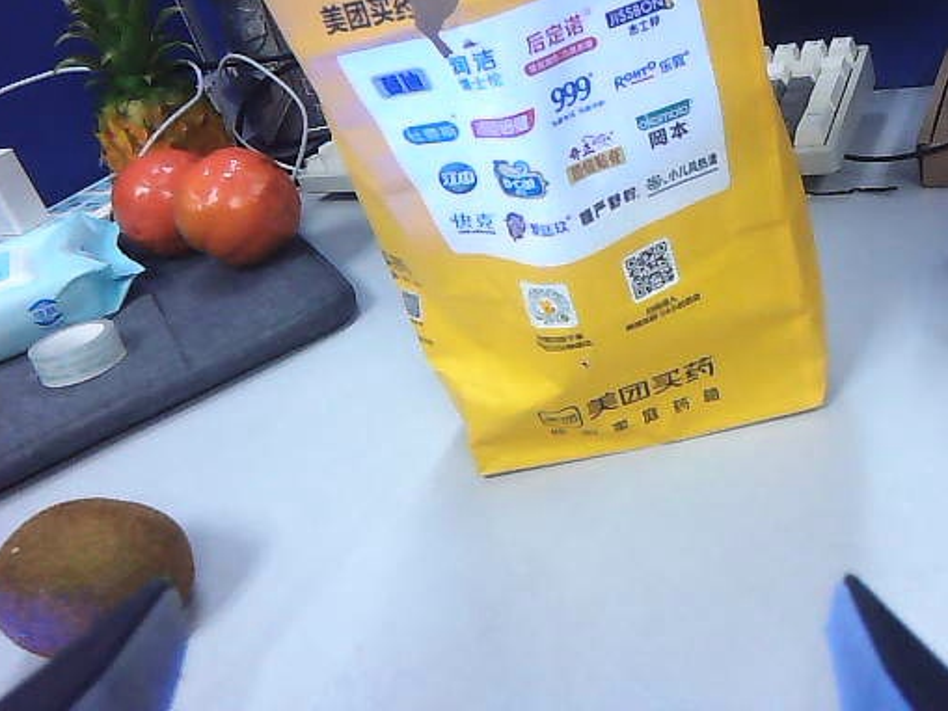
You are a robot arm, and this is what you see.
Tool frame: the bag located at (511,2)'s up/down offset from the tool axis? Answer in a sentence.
Seen from the wrist camera, the bag located at (511,2) sits off the gripper axis vertically, at 17 mm up.
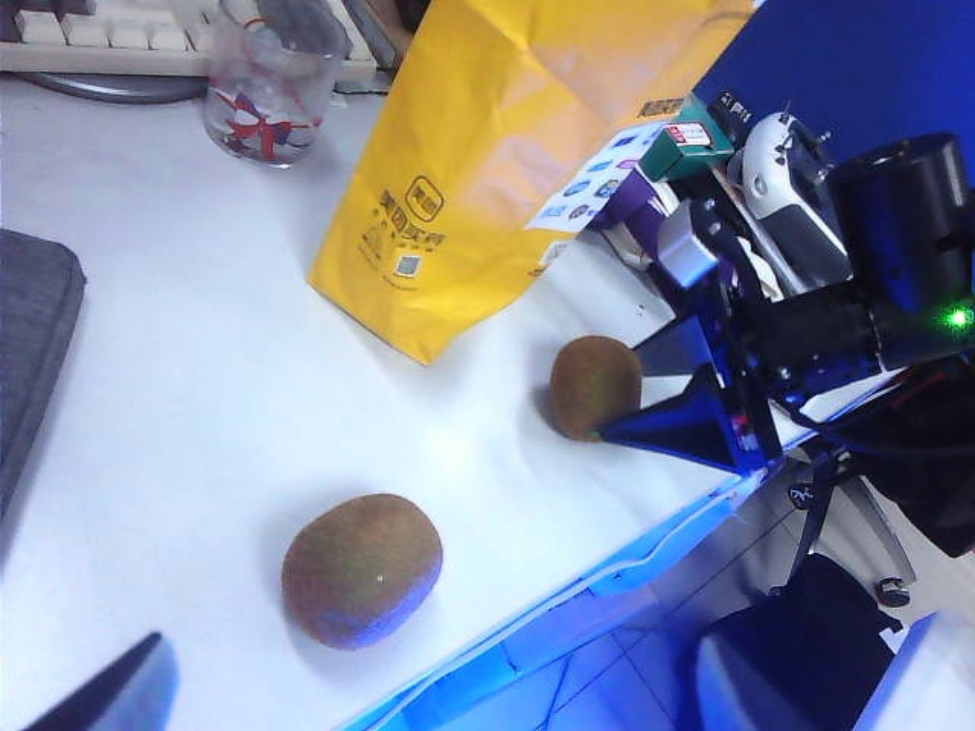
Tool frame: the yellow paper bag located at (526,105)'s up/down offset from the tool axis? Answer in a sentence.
Seen from the wrist camera, the yellow paper bag sits off the gripper axis vertically, at 33 mm up.
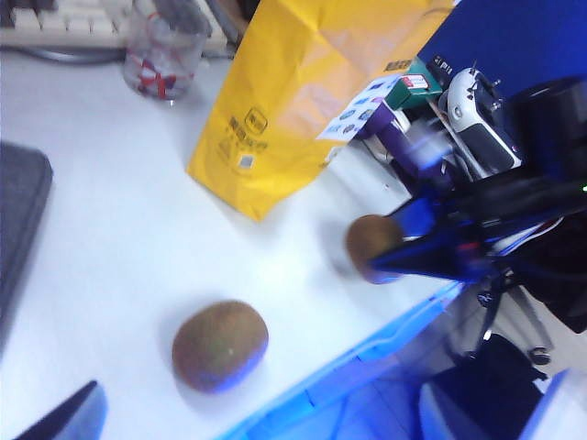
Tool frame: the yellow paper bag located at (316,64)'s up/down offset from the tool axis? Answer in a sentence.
Seen from the wrist camera, the yellow paper bag sits off the gripper axis vertically, at 32 mm up.
